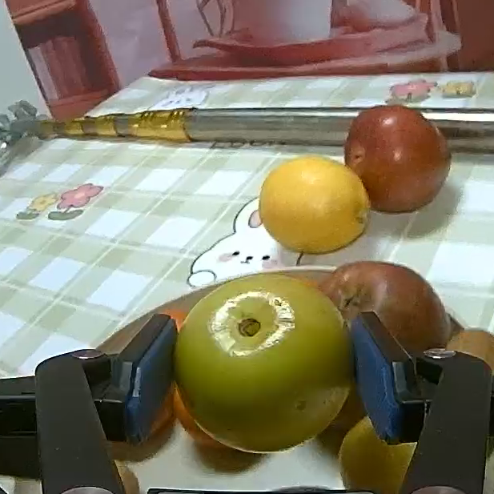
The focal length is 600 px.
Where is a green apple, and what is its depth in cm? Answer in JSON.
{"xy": [264, 364], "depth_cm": 12.4}
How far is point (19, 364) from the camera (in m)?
0.321
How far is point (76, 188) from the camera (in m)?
0.513
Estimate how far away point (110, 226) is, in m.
0.437
